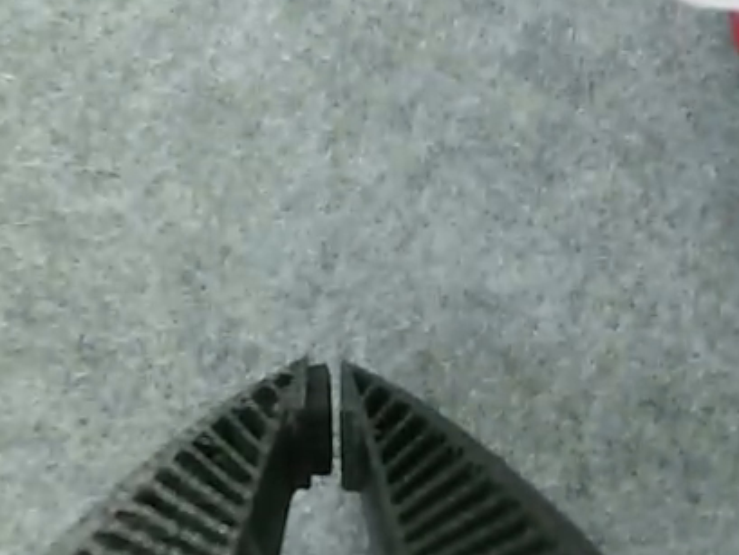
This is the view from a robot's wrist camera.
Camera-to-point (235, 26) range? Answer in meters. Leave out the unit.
0.150
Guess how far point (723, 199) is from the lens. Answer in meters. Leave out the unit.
0.144
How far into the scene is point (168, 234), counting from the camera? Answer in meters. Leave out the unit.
0.146
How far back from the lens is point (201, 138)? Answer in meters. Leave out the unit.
0.147
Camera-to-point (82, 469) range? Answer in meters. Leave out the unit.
0.141
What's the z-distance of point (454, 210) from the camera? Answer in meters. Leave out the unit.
0.145
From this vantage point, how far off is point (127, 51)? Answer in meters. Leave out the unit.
0.150
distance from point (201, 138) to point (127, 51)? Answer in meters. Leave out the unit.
0.021
